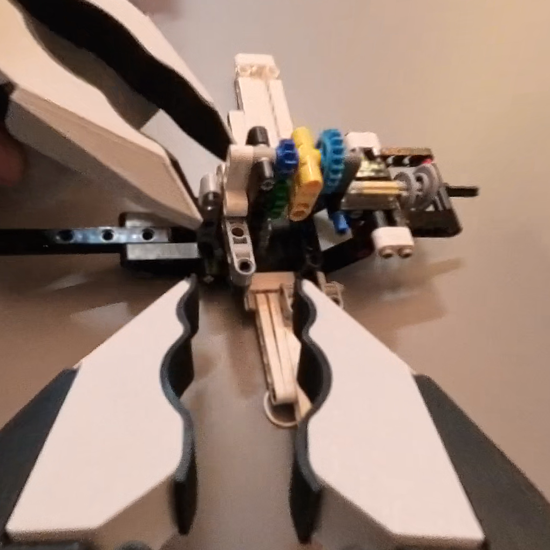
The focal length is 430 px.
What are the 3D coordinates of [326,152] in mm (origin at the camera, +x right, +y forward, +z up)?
(17, 153, 40)

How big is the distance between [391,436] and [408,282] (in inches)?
5.33

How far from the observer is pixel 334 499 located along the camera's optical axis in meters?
0.066

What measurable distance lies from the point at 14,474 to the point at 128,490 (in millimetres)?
20

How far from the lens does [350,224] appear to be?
6.98 inches

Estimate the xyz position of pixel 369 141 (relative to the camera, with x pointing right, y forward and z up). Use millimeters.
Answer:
(37, 184, 52)

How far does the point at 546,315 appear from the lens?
20.2 cm

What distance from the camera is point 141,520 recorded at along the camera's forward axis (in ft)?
0.203

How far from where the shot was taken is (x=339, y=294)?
18.2 centimetres

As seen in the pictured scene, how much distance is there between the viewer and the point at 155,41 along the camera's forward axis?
169mm

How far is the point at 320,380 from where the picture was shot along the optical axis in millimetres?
97

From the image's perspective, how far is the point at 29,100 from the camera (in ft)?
0.396

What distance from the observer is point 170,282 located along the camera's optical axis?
7.64 inches

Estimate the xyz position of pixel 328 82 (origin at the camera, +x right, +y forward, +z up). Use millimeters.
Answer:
(29, 264, 107)
